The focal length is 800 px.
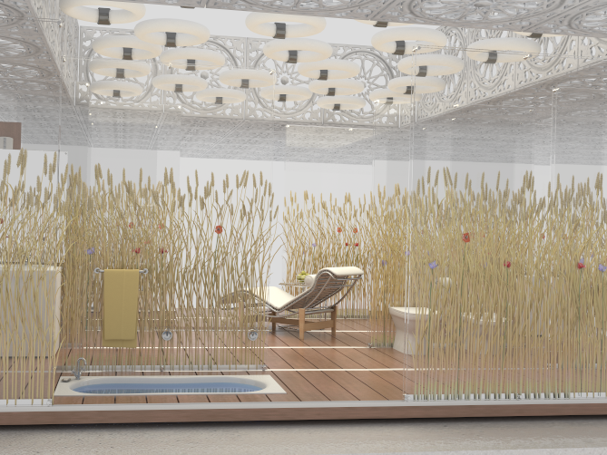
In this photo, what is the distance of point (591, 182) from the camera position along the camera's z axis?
6.21 metres

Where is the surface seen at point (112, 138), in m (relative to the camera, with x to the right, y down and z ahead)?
(-1.58, -0.74, 6.63)

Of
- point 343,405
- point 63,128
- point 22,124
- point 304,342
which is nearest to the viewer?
point 22,124

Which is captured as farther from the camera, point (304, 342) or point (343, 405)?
point (304, 342)

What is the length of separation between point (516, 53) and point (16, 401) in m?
4.35

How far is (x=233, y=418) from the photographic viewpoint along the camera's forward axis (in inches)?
222

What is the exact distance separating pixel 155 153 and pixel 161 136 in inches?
6.1

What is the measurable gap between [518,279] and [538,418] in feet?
3.65

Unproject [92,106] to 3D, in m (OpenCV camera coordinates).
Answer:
(-1.75, -1.00, 6.59)

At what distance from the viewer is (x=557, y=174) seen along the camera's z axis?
6146mm

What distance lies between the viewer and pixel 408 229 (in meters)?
5.97

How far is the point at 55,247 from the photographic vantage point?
5.34 metres

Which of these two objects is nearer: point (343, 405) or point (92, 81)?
point (343, 405)

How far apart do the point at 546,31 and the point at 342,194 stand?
507cm

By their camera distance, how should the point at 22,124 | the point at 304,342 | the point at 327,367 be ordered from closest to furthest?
the point at 22,124
the point at 327,367
the point at 304,342

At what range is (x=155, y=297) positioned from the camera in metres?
6.72

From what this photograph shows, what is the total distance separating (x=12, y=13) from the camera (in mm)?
5920

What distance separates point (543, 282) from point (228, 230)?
2.57 m

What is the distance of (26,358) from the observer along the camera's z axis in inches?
209

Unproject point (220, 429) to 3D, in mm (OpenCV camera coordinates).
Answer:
(-581, 1403, 5582)

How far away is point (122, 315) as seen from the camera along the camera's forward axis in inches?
259

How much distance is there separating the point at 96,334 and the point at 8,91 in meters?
2.27

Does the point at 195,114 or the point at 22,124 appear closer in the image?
the point at 22,124
